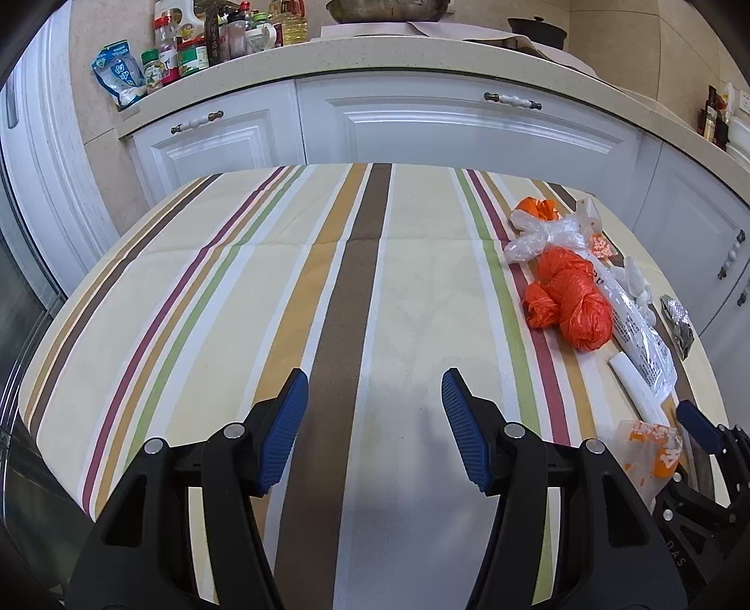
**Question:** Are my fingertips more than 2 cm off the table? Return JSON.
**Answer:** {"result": true}

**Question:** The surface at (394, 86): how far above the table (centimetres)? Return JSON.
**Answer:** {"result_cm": 12.1}

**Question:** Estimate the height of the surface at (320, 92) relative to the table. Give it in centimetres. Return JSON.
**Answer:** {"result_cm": 11.8}

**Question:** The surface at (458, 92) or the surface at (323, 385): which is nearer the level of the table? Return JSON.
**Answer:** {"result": "surface at (323, 385)"}

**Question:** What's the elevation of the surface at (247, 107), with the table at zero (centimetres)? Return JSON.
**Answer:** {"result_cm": 11.6}

